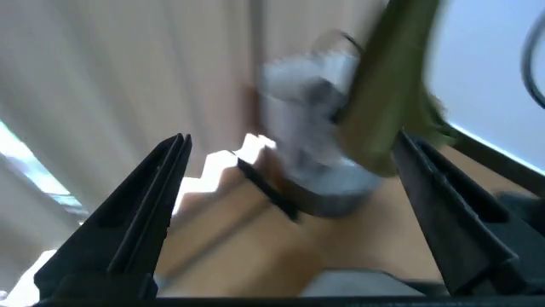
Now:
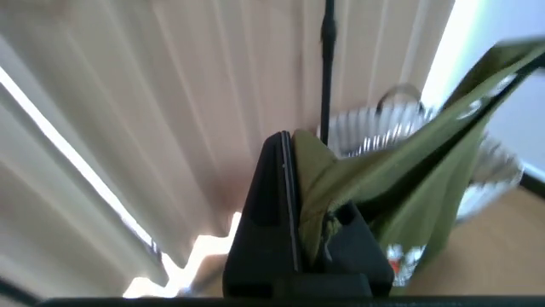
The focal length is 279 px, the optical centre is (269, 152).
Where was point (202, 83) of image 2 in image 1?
[114, 11]
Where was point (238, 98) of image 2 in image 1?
[161, 33]
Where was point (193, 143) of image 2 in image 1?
[111, 86]
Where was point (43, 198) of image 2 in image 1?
out of view
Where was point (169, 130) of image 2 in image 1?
[75, 63]
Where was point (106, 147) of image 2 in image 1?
out of view
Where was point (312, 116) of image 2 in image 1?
[250, 68]
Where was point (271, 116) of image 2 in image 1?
[203, 63]
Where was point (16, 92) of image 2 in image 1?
out of view
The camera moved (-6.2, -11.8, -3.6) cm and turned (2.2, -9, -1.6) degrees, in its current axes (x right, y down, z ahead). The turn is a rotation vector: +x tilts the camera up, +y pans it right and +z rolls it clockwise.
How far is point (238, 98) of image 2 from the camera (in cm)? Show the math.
Same point in image 1: (161, 33)
Lens distortion: small
With the camera's turn undone = (161, 33) rotated by (-2.2, 9, 1.6) degrees = (213, 48)
Parallax in y = 48 − 98 = -50 px
Pixels from centre = 48 − 152 = -104 px
Depth = (focal length × move down − pixels from centre × move ahead) / parallax = (279 × (-11.8) − (-104) × (-3.6)) / (-50) = (-3292.2 − 374.4) / (-50) = -3666.6 / (-50) = 73.3 cm
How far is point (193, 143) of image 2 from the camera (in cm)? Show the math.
Same point in image 1: (111, 86)
Lens distortion: small
With the camera's turn undone = (111, 86) rotated by (-2.2, 9, 1.6) degrees = (167, 98)
Parallax in y = 98 − 143 = -45 px
Pixels from centre = 98 − 152 = -54 px
Depth = (focal length × move down − pixels from centre × move ahead) / parallax = (279 × (-11.8) − (-54) × (-3.6)) / (-45) = (-3292.2 − 194.4) / (-45) = -3486.6 / (-45) = 77.5 cm
